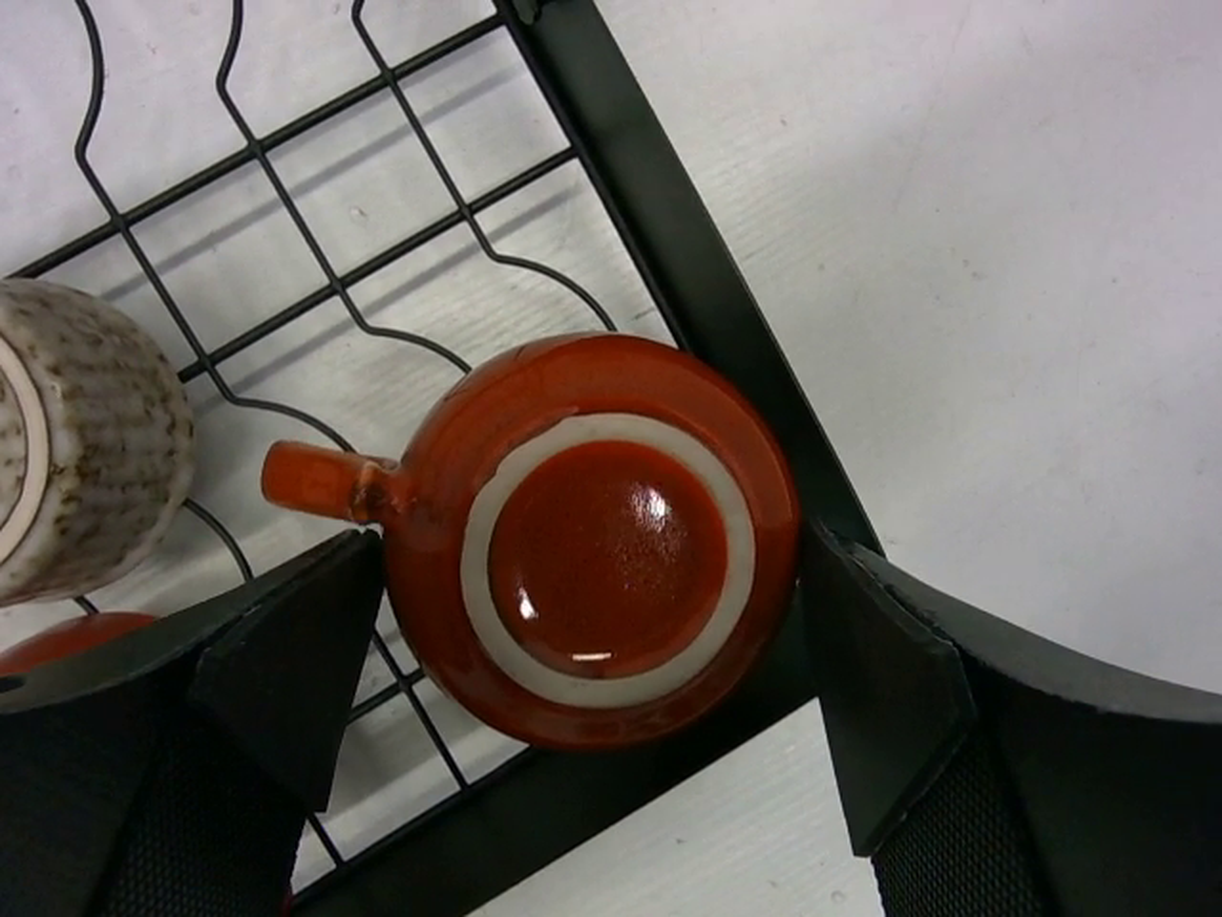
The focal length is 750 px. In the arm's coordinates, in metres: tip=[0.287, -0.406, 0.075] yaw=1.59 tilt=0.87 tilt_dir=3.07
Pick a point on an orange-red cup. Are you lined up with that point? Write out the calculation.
Orange-red cup: pixel (608, 539)
Spot straight below the gripper: (581, 587)
Offset right in the image: about 0.002 m
Offset up in the image: about 0.011 m
Image right, in the arm's axes = (cos(yaw), sin(yaw)) = (cos(1.59), sin(1.59)) = (-0.019, 1.000)
Image up, in the arm's axes = (-sin(yaw), cos(yaw)) = (-1.000, -0.019)
Move = offset right * image right + offset up * image up = 0.002 * (-0.019, 1.000) + 0.011 * (-1.000, -0.019) = (-0.011, 0.002) m
Target = tip + move = (0.287, -0.406) + (-0.011, 0.002) = (0.276, -0.404) m
Length of the move = sqrt((-0.011)^2 + 0.002^2) = 0.011 m
Lined up (within 0.02 m)? 0.011 < 0.02, so yes
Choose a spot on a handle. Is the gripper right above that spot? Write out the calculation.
Handle: pixel (316, 478)
Spot straight below the gripper: (581, 587)
Offset right in the image: about -0.049 m
Offset up in the image: about 0.021 m
Image right, in the arm's axes = (cos(yaw), sin(yaw)) = (cos(1.59), sin(1.59)) = (-0.019, 1.000)
Image up, in the arm's axes = (-sin(yaw), cos(yaw)) = (-1.000, -0.019)
Move = offset right * image right + offset up * image up = -0.049 * (-0.019, 1.000) + 0.021 * (-1.000, -0.019) = (-0.020, -0.049) m
Target = tip + move = (0.287, -0.406) + (-0.020, -0.049) = (0.267, -0.455) m
Length of the move = sqrt((-0.020)^2 + (-0.049)^2) = 0.053 m
Lined up (within 0.02 m)? 0.053 >= 0.02, so no
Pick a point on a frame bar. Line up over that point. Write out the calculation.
Frame bar: pixel (669, 211)
Spot straight below the gripper: (581, 587)
Offset right in the image: about 0.015 m
Offset up in the image: about 0.073 m
Image right, in the arm's axes = (cos(yaw), sin(yaw)) = (cos(1.59), sin(1.59)) = (-0.019, 1.000)
Image up, in the arm's axes = (-sin(yaw), cos(yaw)) = (-1.000, -0.019)
Move = offset right * image right + offset up * image up = 0.015 * (-0.019, 1.000) + 0.073 * (-1.000, -0.019) = (-0.073, 0.014) m
Target = tip + move = (0.287, -0.406) + (-0.073, 0.014) = (0.214, -0.392) m
Length of the move = sqrt((-0.073)^2 + 0.014^2) = 0.074 m
Lined up before the move (within 0.02 m)? 0.074 >= 0.02, so no
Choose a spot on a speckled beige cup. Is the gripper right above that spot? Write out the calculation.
Speckled beige cup: pixel (77, 440)
Spot straight below the gripper: (581, 587)
Offset right in the image: about -0.092 m
Offset up in the image: about 0.028 m
Image right, in the arm's axes = (cos(yaw), sin(yaw)) = (cos(1.59), sin(1.59)) = (-0.019, 1.000)
Image up, in the arm's axes = (-sin(yaw), cos(yaw)) = (-1.000, -0.019)
Move = offset right * image right + offset up * image up = -0.092 * (-0.019, 1.000) + 0.028 * (-1.000, -0.019) = (-0.026, -0.093) m
Target = tip + move = (0.287, -0.406) + (-0.026, -0.093) = (0.261, -0.499) m
Length of the move = sqrt((-0.026)^2 + (-0.093)^2) = 0.097 m
Lined up (within 0.02 m)? 0.097 >= 0.02, so no
